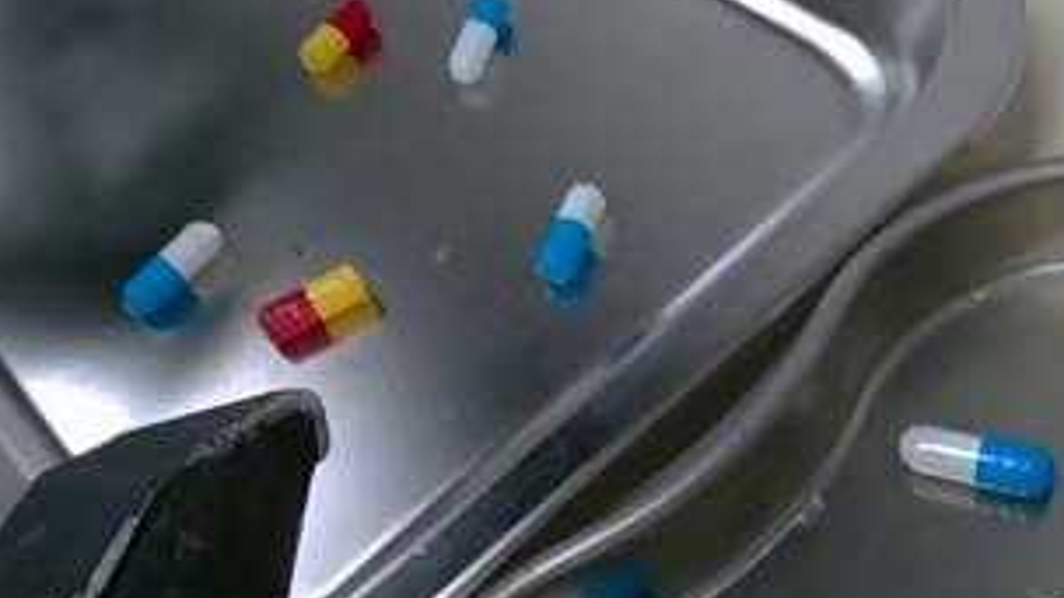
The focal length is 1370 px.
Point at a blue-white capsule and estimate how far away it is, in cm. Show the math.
Position in the image: (999, 466)
Edge pixels: (899, 446), (1054, 477)
Span in pixels = √((1054 − 899)² + (477 − 446)²) = 158 px
Physical span ≈ 2.3 cm
Depth = focal length × physical span / span in pixels = 1370 × 2.3 / 158 = 19.9 cm
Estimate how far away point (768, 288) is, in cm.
20.8
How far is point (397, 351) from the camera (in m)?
0.240
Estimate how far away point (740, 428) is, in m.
0.195
